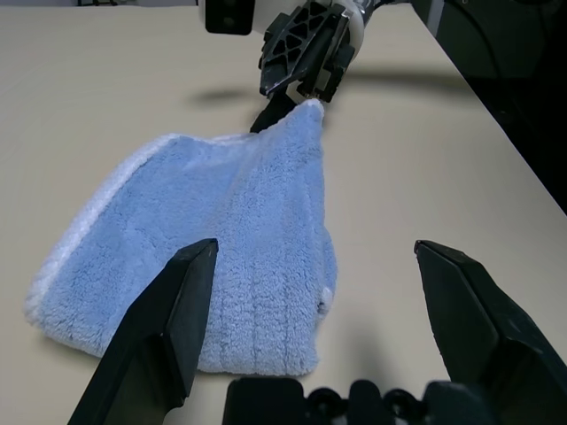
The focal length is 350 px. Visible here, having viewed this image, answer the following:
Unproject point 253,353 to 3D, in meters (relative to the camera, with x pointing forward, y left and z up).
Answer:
(0.147, 0.013, -0.058)

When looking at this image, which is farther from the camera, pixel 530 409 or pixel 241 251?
pixel 241 251

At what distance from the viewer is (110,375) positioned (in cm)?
6.3

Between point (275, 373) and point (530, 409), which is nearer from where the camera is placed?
point (530, 409)

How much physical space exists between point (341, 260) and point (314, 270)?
0.190ft

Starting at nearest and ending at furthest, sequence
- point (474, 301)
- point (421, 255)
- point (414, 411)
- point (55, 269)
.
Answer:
point (414, 411)
point (474, 301)
point (421, 255)
point (55, 269)

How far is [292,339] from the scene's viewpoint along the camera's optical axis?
0.147m

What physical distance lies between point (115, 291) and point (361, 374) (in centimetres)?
12.2

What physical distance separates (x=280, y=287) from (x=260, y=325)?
0.059ft

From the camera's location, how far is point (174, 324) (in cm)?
7.7

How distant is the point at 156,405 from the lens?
0.077 meters

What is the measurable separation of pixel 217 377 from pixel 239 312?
0.038m

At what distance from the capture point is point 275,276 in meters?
0.151

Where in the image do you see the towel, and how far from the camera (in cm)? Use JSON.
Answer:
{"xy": [231, 230], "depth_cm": 16.2}

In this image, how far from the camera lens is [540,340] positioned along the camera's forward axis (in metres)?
0.071

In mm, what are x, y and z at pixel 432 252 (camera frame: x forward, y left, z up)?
(107, -46, -11)

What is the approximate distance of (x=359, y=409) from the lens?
0.197ft

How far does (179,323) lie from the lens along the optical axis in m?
0.081
